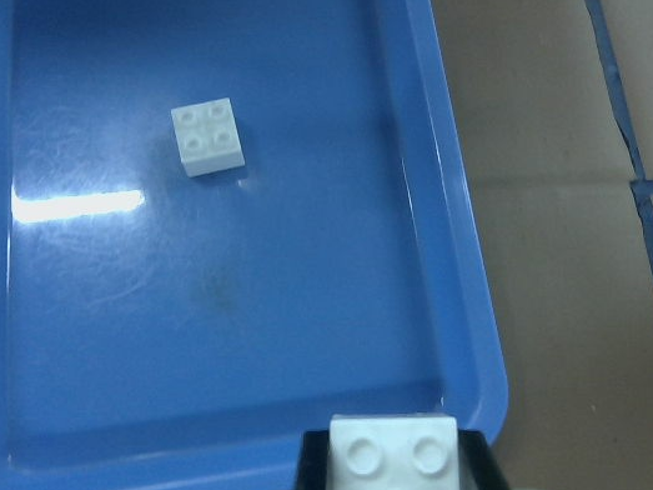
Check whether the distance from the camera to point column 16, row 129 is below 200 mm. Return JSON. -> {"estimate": false}
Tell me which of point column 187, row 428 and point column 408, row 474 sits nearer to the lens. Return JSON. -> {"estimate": "point column 408, row 474"}
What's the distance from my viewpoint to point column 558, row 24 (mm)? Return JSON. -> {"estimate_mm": 365}
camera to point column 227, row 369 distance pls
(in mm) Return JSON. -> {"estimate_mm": 298}
